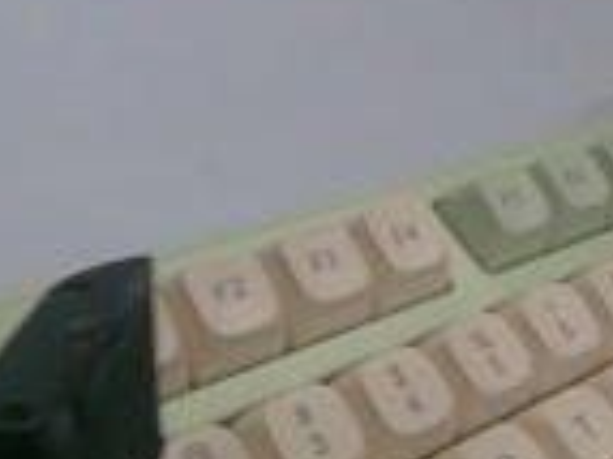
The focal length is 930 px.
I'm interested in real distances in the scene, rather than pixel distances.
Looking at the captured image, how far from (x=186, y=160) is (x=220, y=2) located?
73 mm

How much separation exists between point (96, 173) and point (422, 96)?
10.2cm

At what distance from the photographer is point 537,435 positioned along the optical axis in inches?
6.18

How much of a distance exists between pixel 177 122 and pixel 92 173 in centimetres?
3.0

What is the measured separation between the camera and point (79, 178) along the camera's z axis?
217 millimetres

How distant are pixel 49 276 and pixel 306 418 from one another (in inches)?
3.11

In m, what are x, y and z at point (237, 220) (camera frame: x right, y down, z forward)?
(-0.016, -0.002, 0.220)

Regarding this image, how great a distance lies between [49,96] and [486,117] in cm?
12.3

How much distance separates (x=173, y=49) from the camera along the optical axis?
262 millimetres

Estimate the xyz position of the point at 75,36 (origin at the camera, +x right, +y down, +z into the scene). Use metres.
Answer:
(-0.062, -0.051, 0.255)

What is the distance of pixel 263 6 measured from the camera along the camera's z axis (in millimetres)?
287

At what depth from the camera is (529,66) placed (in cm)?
30.0

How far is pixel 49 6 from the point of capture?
26.1cm

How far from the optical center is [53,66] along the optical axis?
0.24m

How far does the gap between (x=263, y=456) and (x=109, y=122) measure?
0.396ft

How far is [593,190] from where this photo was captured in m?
0.20

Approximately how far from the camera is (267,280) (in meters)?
0.16

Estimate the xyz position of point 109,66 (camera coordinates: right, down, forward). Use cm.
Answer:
(-5.2, -4.2, 24.9)
